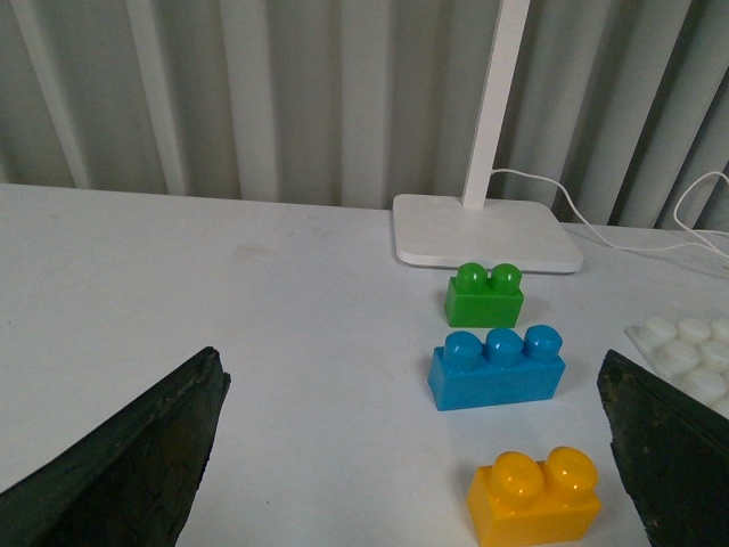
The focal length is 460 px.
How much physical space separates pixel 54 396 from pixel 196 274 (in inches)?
7.09

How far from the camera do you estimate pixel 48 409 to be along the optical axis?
1.083ft

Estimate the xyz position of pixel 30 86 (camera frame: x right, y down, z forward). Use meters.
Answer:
(-0.467, -0.271, 0.629)

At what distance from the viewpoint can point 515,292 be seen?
411mm

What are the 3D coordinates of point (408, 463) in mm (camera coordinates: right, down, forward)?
(30, 123, 306)

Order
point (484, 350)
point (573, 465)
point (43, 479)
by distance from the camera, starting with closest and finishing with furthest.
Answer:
1. point (43, 479)
2. point (573, 465)
3. point (484, 350)

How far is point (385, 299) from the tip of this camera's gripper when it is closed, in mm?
359

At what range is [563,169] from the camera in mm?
630

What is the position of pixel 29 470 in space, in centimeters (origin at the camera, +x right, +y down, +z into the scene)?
(-21.6, 12.3, 29.1)

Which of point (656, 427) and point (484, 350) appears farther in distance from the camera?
point (484, 350)

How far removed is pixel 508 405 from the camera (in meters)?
0.351

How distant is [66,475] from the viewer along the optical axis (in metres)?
0.062

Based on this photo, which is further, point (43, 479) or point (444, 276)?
point (444, 276)

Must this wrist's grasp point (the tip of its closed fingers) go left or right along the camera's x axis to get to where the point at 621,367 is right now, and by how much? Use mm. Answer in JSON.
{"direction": "right", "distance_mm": 42}

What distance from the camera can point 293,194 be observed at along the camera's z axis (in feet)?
2.315

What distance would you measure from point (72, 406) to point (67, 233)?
0.293 metres

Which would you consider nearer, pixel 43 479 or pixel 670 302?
pixel 43 479

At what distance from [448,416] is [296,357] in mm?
134

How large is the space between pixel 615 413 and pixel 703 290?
52.9 centimetres

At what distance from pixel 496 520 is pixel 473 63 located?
54.8cm

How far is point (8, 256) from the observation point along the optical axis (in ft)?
1.618

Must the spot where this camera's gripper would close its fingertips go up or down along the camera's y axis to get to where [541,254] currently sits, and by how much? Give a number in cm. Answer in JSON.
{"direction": "up", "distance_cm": 4.7}

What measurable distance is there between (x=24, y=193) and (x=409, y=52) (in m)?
0.558

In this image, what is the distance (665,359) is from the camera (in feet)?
1.257

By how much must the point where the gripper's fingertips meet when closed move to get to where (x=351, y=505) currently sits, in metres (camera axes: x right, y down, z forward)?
(-0.018, 0.121, 0.177)

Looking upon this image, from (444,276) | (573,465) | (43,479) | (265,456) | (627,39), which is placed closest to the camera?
(43,479)

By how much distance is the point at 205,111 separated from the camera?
2.142 feet
